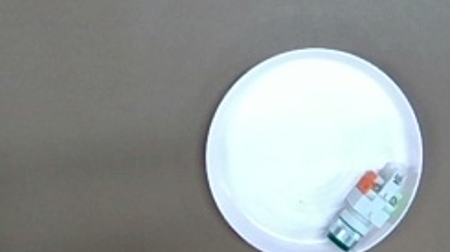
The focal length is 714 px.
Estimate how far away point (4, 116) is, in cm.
61.3
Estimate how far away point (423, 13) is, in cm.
61.1
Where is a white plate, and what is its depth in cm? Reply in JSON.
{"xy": [292, 135], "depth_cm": 61.6}
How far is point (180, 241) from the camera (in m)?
0.627
